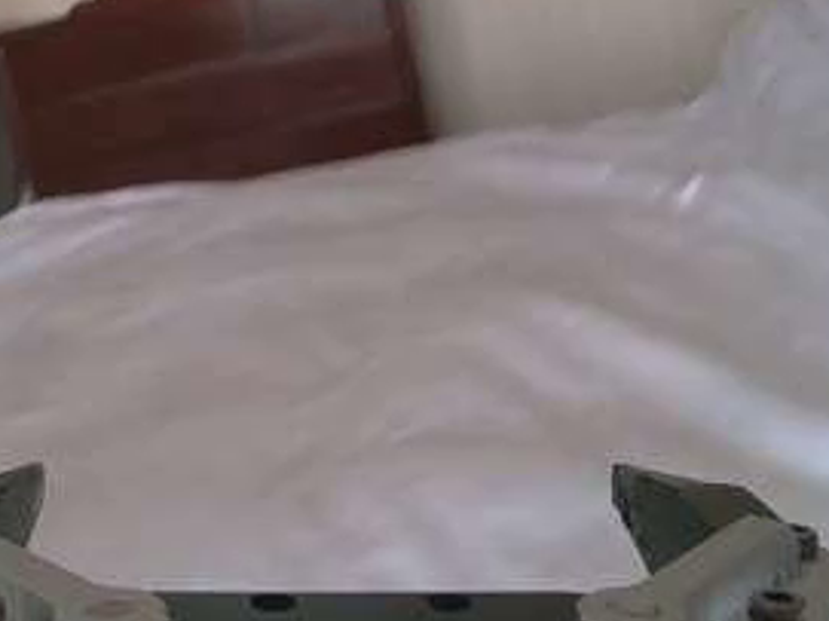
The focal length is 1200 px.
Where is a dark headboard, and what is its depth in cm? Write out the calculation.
Location: (243, 65)
Edges: (11, 109), (404, 31)
Size in the image = sqrt((404 - 11)**2 + (109 - 31)**2) = 401 px
Physical size ~ 108.9 cm
Depth = focal length * physical size / size in the image = 1200 * 108.9 / 401 = 325.9 cm
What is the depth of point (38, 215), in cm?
173.9
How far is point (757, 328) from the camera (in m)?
0.792
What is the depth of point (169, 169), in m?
3.250
